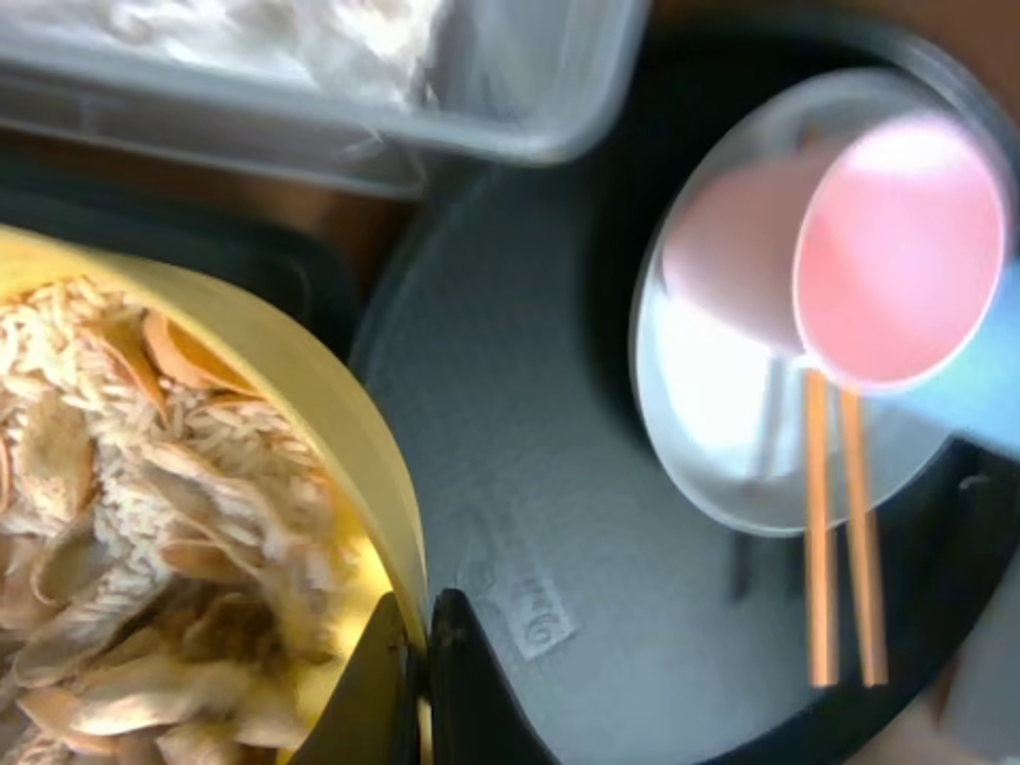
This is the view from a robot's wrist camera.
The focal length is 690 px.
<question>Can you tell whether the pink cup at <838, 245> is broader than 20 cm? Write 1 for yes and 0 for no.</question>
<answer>0</answer>
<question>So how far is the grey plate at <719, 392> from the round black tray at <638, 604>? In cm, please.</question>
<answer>About 10.3 cm.</answer>
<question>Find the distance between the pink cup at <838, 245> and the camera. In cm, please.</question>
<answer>About 20.2 cm.</answer>
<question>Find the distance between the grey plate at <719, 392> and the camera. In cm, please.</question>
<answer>About 29.6 cm.</answer>
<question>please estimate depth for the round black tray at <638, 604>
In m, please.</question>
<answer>About 0.314 m.</answer>
